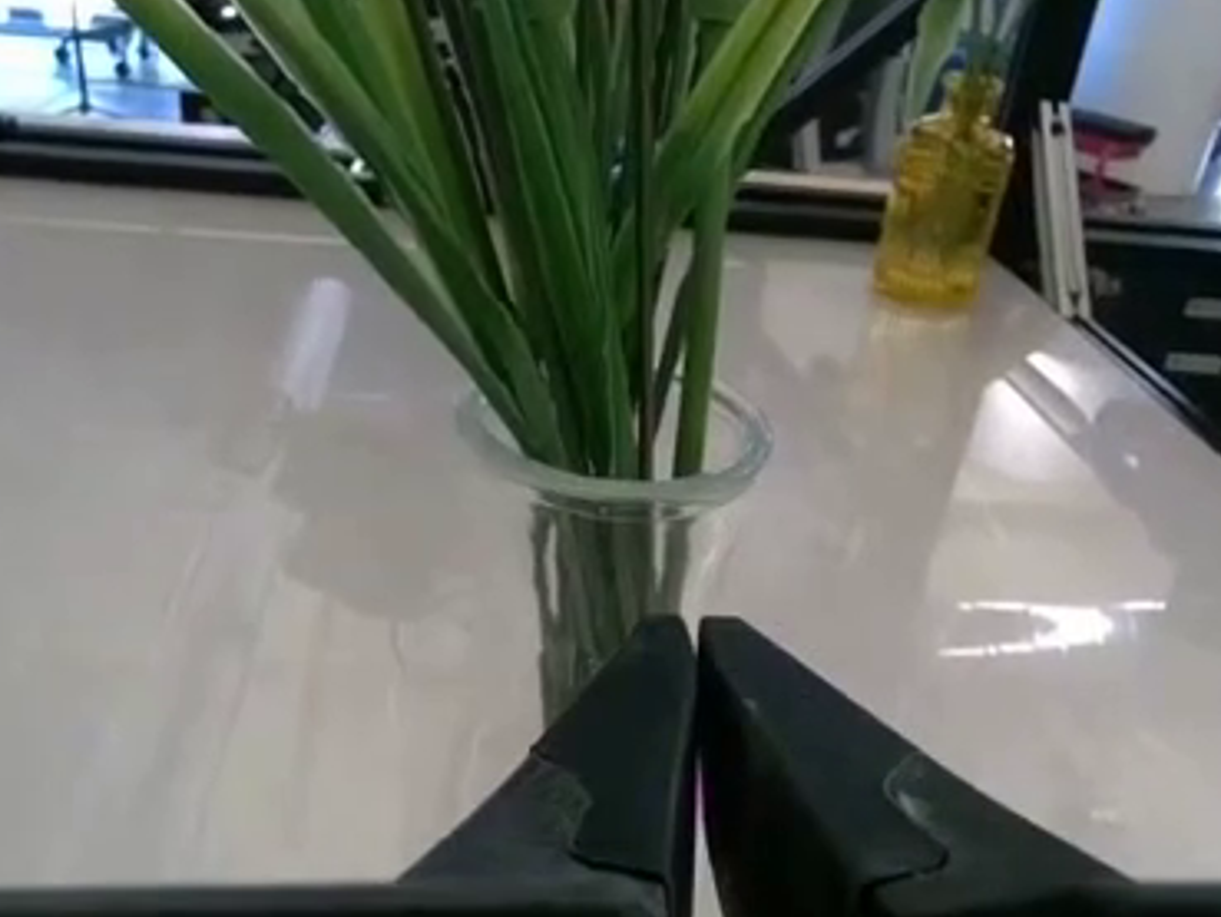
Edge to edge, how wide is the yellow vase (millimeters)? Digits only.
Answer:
66
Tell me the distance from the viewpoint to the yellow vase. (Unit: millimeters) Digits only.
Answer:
642
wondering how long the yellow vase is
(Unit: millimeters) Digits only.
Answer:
141
